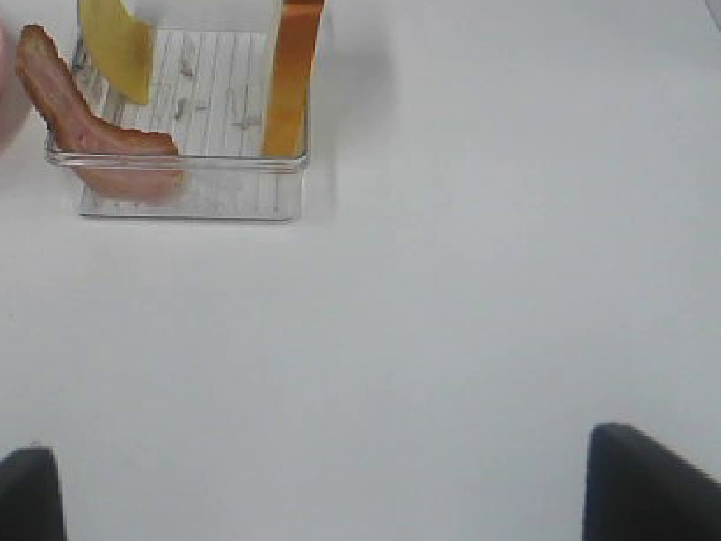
So how far away from us is pixel x=356, y=241 in this picture? Approximately 46.4 cm.
Depth to pixel x=530, y=352, please. About 42.6 cm from the camera.
closest to cam between pixel x=463, y=262 and pixel x=25, y=415? Pixel x=25, y=415 is nearer.
Pixel x=14, y=27 to pixel x=25, y=415, how far? My estimate is 29.5 cm.
how far away is pixel x=14, y=27 from the camera in this shot About 56.4 cm from the camera.
Depth of pixel x=422, y=390 from the viewer? Depth: 40.7 cm.
Need depth of pixel x=206, y=417 from the camera. Roughly 39.1 cm.
